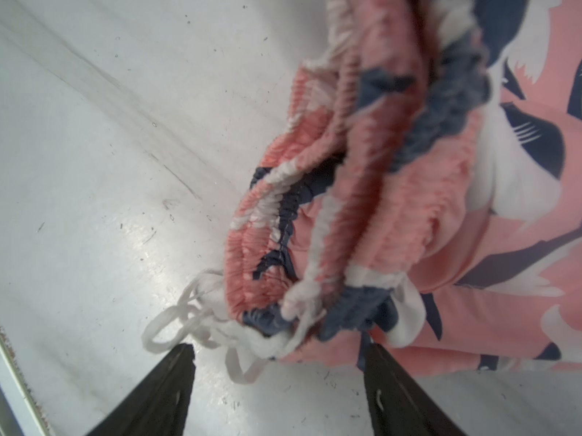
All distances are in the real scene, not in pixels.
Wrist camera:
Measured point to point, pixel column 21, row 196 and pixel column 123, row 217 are 5.6 cm apart.
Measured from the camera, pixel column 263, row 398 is 13.6 cm away.
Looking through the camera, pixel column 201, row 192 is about 14.3 cm away.
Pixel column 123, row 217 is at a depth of 13.6 cm.
